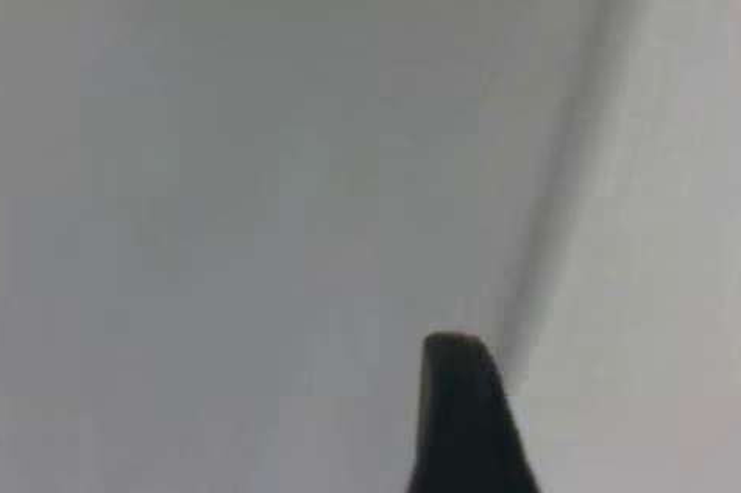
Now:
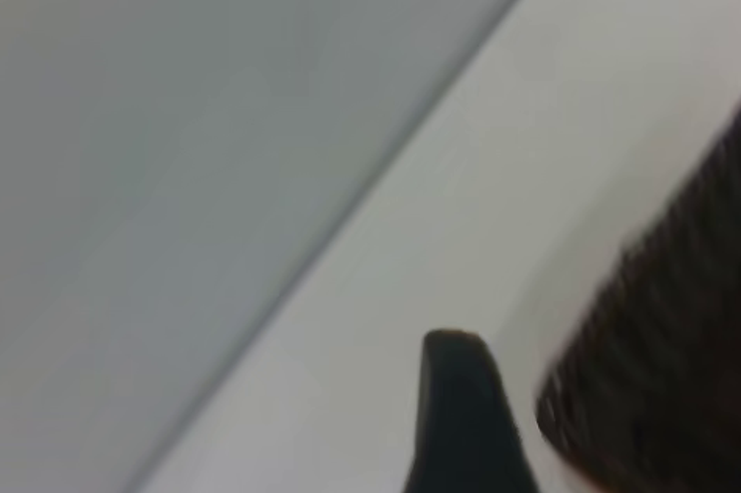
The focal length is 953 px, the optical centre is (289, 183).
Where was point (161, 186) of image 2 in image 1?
[266, 250]
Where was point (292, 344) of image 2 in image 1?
[539, 395]
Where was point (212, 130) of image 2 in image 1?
[318, 141]
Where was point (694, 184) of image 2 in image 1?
out of view
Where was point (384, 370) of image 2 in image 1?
[700, 419]
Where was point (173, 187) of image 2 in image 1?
[287, 245]
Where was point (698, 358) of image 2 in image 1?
out of view
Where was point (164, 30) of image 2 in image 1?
[182, 19]
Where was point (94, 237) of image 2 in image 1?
[189, 360]
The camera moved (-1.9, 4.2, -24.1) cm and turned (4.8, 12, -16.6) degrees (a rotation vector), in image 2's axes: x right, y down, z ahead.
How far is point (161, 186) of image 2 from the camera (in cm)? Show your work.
Match in image 1: (266, 250)
Lens distortion: small
Corrected for the turn = (266, 250) rotated by (-4.8, -12, 16.6) degrees = (33, 294)
Parallax in x = 33 − 161 = -128 px
Pixels from centre = 33 − 289 = -256 px
Depth = (focal length × move right − pixels from centre × move ahead) ÷ parallax = (953 × (-1.9) − (-256) × (-24.1)) ÷ (-128) = (-1810.7 − 6169.6) ÷ (-128) = -7980.3 ÷ (-128) = 62.3 cm
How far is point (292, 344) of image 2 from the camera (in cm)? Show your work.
Match in image 1: (539, 395)
Lens distortion: small
Corrected for the turn = (539, 395) rotated by (-4.8, -12, 16.6) degrees = (258, 508)
Parallax in y = 508 − 344 = 164 px
Pixels from centre = 508 − 183 = 325 px
Depth = (focal length × move down − pixels from centre × move ahead) ÷ parallax = (953 × 4.2 − 325 × (-24.1)) ÷ 164 = (4002.6 − (-7832.5)) ÷ 164 = 11835.1 ÷ 164 = 72.2 cm
